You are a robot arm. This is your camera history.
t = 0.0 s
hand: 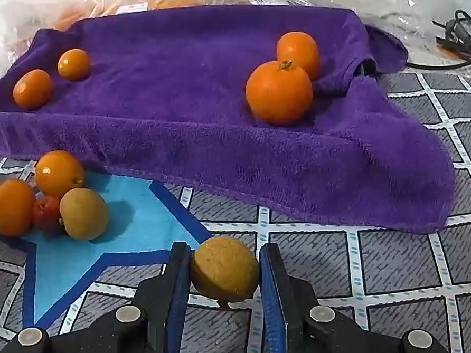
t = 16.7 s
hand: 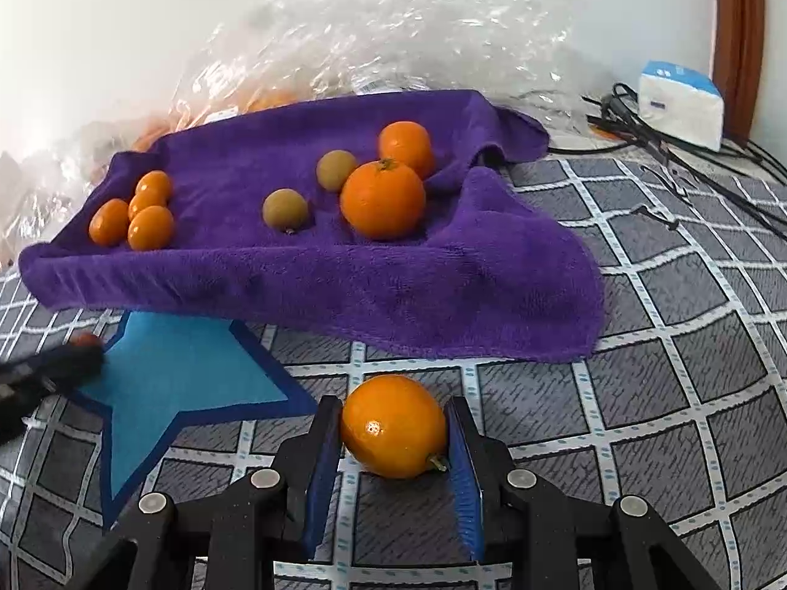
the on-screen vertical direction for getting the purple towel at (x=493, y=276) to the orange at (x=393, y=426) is down
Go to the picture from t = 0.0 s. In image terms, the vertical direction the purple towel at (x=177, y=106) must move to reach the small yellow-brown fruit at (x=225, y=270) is down.
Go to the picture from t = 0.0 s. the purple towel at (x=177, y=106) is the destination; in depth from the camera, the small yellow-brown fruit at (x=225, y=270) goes farther
